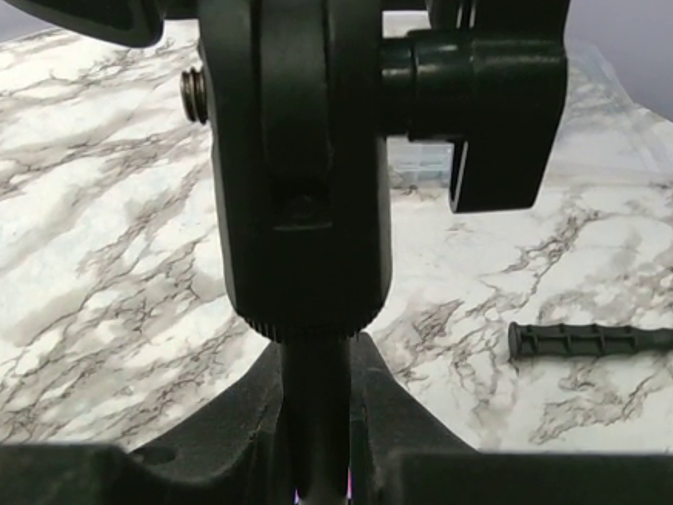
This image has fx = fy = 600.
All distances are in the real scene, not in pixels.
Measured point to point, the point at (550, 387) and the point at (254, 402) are 287 millimeters apart.
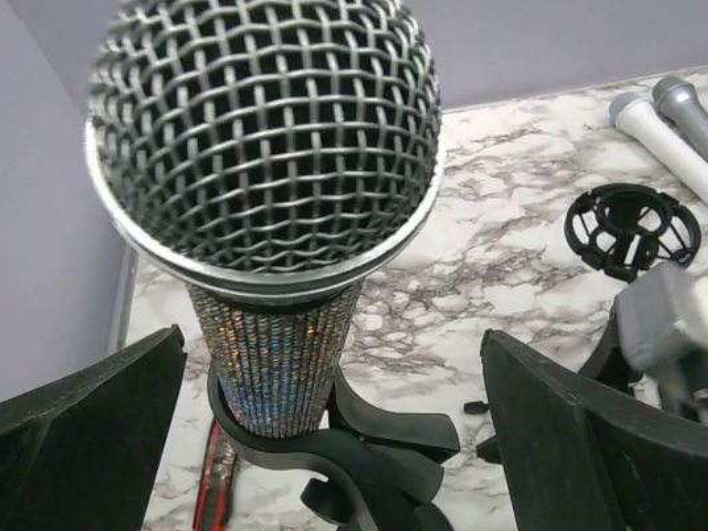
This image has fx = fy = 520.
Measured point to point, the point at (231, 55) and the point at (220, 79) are 4 millimeters apart.
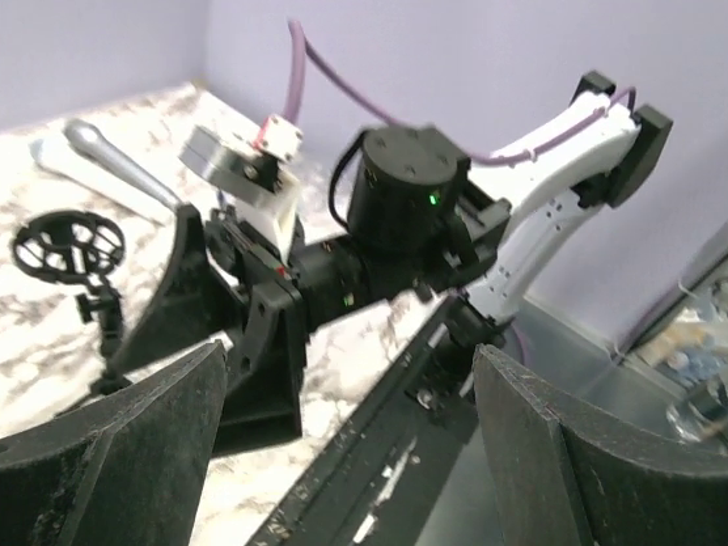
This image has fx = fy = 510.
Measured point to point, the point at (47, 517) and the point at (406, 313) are 780 millimeters apart.
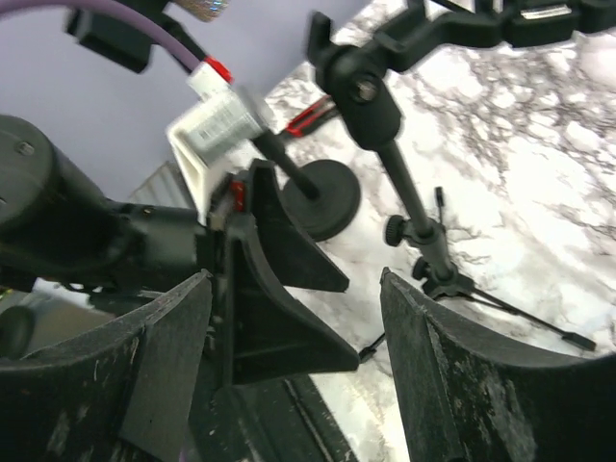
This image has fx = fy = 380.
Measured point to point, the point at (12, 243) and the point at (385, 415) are 322 millimeters apart.
